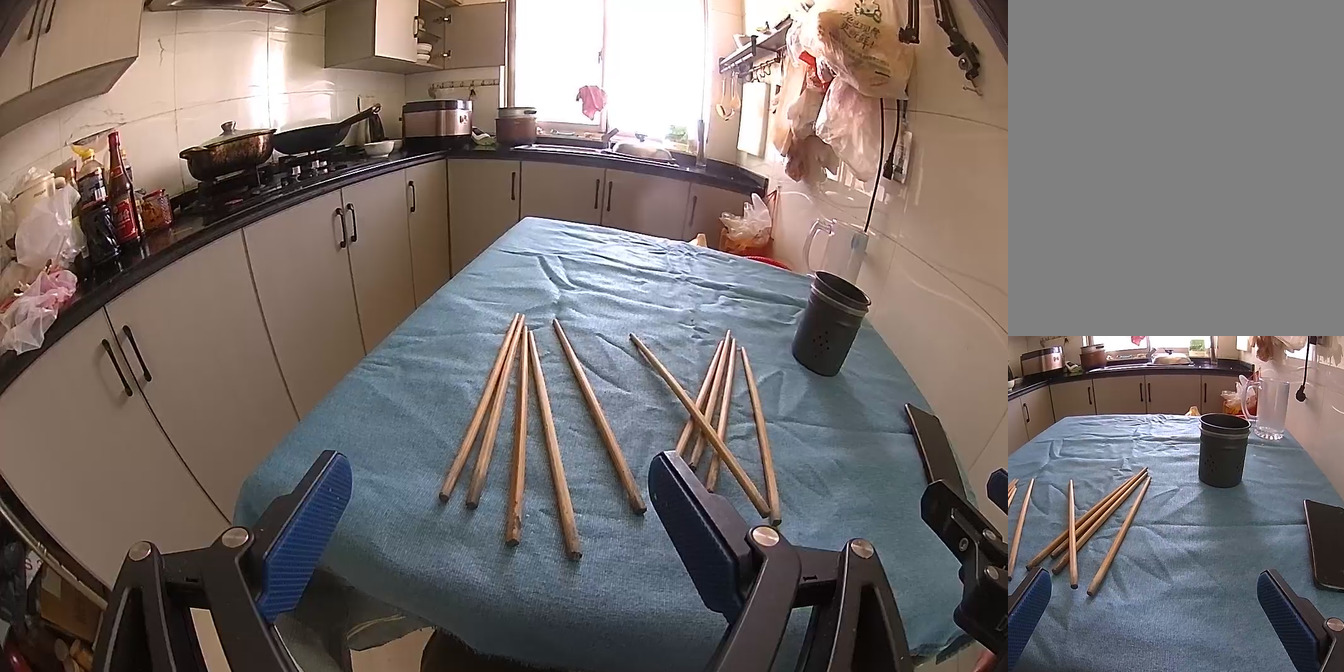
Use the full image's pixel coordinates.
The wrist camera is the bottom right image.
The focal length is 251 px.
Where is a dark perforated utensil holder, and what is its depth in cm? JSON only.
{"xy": [1224, 453], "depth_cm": 35.5}
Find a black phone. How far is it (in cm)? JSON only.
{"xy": [1334, 542], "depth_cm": 25.5}
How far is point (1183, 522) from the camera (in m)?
0.32
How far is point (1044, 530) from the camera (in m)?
0.31
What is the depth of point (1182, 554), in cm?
27.3
